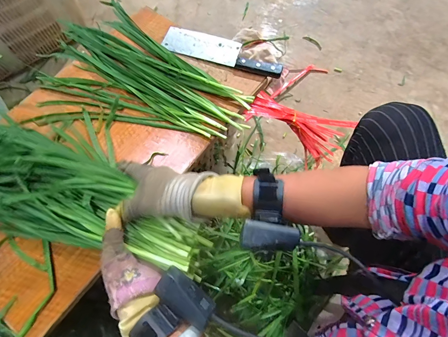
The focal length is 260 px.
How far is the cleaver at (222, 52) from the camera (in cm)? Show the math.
Opposite edges: (164, 36), (282, 67)
True span ≈ 26.1 cm
Span in the image = √((282 - 164)² + (67 - 36)²) = 122 px
Distance = focal length × true span / span in the image = 260 × 26.1 / 122 = 55.6 cm
